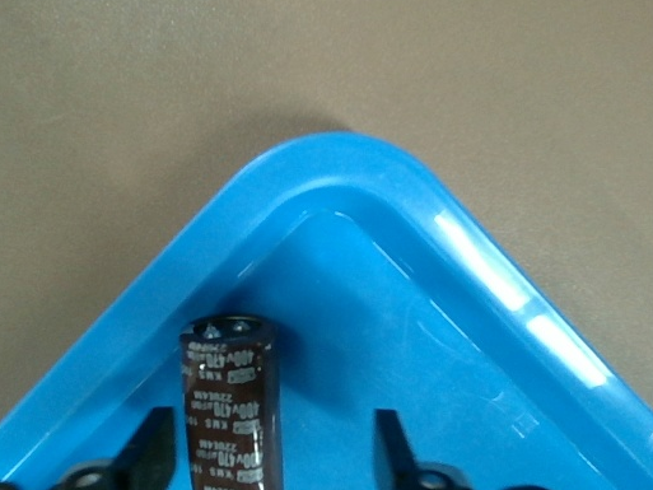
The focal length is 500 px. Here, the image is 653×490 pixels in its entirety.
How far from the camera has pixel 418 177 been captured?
124mm

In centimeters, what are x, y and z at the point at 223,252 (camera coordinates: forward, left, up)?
(12.7, 2.7, -0.2)

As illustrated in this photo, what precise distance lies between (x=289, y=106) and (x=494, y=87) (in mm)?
64

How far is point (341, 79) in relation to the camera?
0.153 metres

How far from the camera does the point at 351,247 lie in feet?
0.519

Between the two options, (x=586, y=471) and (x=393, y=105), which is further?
(x=586, y=471)

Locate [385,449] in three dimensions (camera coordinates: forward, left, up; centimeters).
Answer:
(13.5, -1.6, -5.6)

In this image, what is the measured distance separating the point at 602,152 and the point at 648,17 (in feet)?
0.134

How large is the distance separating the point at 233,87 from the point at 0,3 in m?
0.072

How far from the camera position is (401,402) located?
0.170 m

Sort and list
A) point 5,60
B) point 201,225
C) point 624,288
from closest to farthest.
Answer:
point 201,225 < point 5,60 < point 624,288

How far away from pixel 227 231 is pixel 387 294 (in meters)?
0.061

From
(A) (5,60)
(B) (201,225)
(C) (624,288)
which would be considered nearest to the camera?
(B) (201,225)

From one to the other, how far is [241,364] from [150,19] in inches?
4.13

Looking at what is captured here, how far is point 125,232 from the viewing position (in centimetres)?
15.7

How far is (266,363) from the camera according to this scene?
0.459 feet

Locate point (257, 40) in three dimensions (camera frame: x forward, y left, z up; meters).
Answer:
(0.149, 0.021, 0.062)

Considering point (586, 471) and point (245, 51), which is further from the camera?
point (586, 471)

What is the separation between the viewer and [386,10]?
0.492 ft

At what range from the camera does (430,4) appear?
5.92 inches

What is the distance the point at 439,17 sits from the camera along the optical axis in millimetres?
151

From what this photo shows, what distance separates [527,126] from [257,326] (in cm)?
10.5
